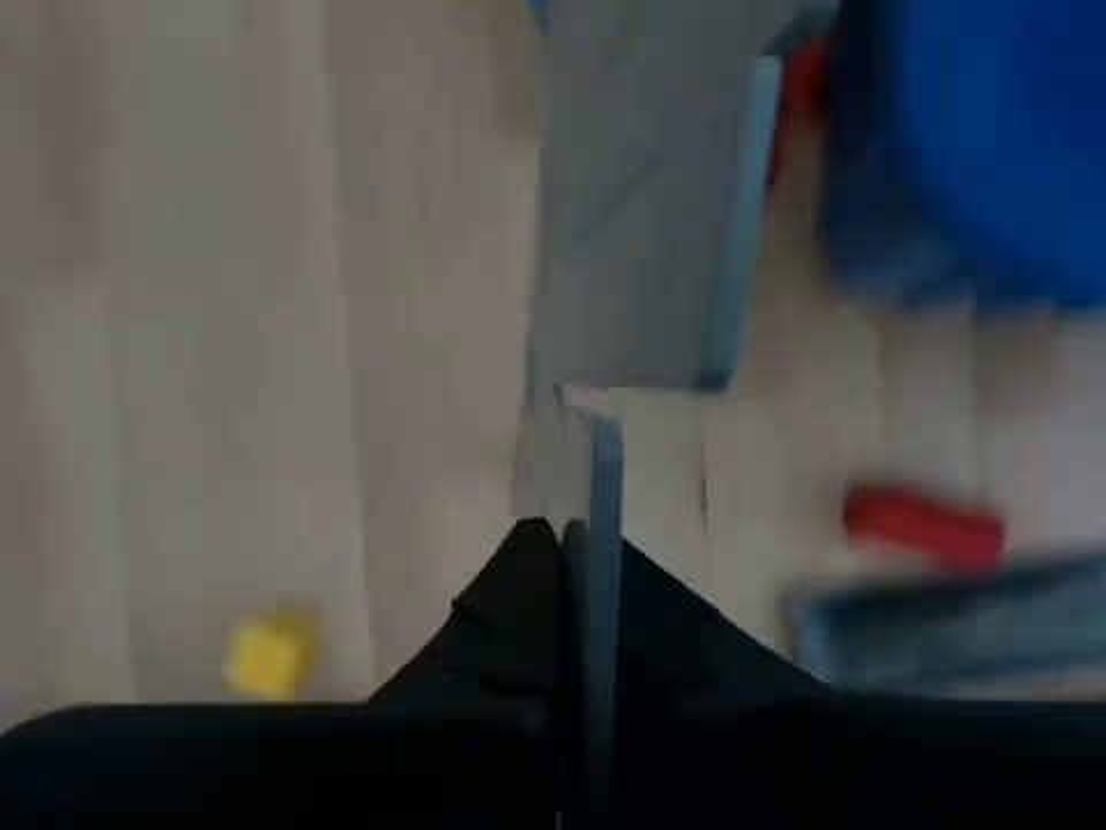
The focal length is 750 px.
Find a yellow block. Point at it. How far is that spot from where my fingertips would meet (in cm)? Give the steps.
Where the fingertips would meet: pixel (558, 546), depth ≈ 10.9 cm
Yellow block: pixel (277, 642), depth ≈ 34.0 cm
Ahead = object depth - fingertip depth = 34.0 - 10.9 = 23.1 cm
Right of the fingertips ≈ -10.6 cm
Down from the fingertips ≈ 8.4 cm
Straight-line distance = √(ahead² + right² + down²) = √(23.1² + (-10.6)² + 8.4²) = 26.8 cm
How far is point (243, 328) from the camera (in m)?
0.369
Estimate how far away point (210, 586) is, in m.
0.368
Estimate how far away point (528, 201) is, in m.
0.359
